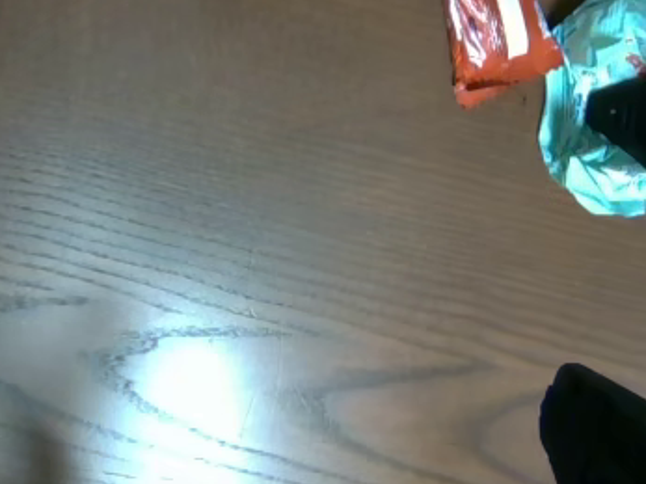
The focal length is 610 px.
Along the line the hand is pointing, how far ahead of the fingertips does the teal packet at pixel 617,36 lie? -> 19.8 cm
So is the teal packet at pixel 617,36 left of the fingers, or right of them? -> Right
